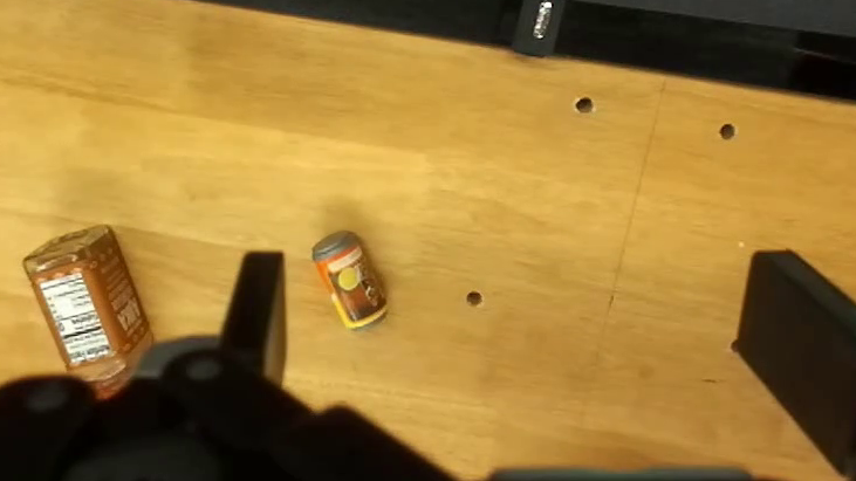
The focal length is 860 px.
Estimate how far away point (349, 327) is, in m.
0.51
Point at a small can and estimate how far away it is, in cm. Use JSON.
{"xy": [341, 258], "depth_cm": 49.5}
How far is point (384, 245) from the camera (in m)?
0.52
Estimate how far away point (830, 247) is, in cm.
49.2
